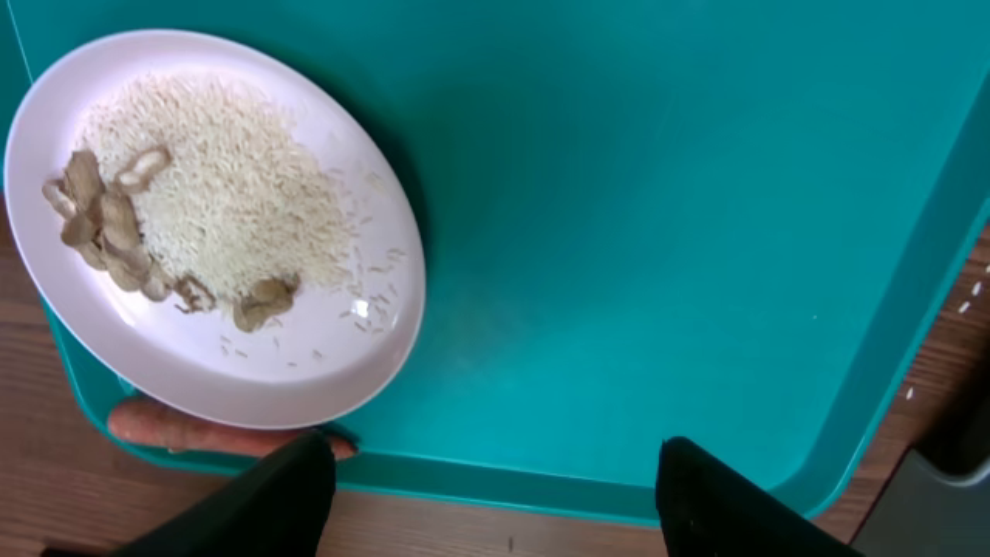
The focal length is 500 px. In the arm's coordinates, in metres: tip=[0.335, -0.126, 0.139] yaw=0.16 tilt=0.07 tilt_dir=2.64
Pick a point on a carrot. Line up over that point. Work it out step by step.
Carrot: at (149, 424)
Where the gripper would land: (512, 227)
Error right in the image ≈ -0.185 m
Error up in the image ≈ -0.105 m
Image right, in the arm's axes = (cos(yaw), sin(yaw)) = (cos(0.16), sin(0.16)) = (0.987, 0.159)
Image up, in the arm's axes = (-sin(yaw), cos(yaw)) = (-0.159, 0.987)
Move = error right × image right + error up × image up = -0.185 × (0.987, 0.159) + (-0.105) × (-0.159, 0.987) = (-0.166, -0.133) m
New position = tip + move = (0.335, -0.126) + (-0.166, -0.133) = (0.169, -0.259) m
Distance to move = √((-0.166)² + (-0.133)²) = 0.213 m
Already lined up (within 0.02 m)? 0.213 ≥ 0.02, so no
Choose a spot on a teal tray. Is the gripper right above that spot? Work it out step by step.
Teal tray: at (692, 169)
Where the gripper would land: (512, 227)
Error right in the image ≈ 0.074 m
Error up in the image ≈ 0.028 m
Image right, in the arm's axes = (cos(yaw), sin(yaw)) = (cos(0.16), sin(0.16)) = (0.987, 0.159)
Image up, in the arm's axes = (-sin(yaw), cos(yaw)) = (-0.159, 0.987)
Move = error right × image right + error up × image up = 0.074 × (0.987, 0.159) + 0.028 × (-0.159, 0.987) = (0.069, 0.039) m
New position = tip + move = (0.335, -0.126) + (0.069, 0.039) = (0.404, -0.087) m
Distance to move = √(0.069² + 0.039²) = 0.079 m
Lined up (within 0.02 m)? 0.079 ≥ 0.02, so no
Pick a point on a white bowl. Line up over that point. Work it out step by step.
White bowl: at (214, 370)
Where the gripper would land: (512, 227)
Error right in the image ≈ -0.156 m
Error up in the image ≈ -0.082 m
Image right, in the arm's axes = (cos(yaw), sin(yaw)) = (cos(0.16), sin(0.16)) = (0.987, 0.159)
Image up, in the arm's axes = (-sin(yaw), cos(yaw)) = (-0.159, 0.987)
Move = error right × image right + error up × image up = -0.156 × (0.987, 0.159) + (-0.082) × (-0.159, 0.987) = (-0.141, -0.106) m
New position = tip + move = (0.335, -0.126) + (-0.141, -0.106) = (0.194, -0.232) m
Distance to move = √((-0.141)² + (-0.106)²) = 0.176 m
Already lined up (within 0.02 m)? 0.176 ≥ 0.02, so no
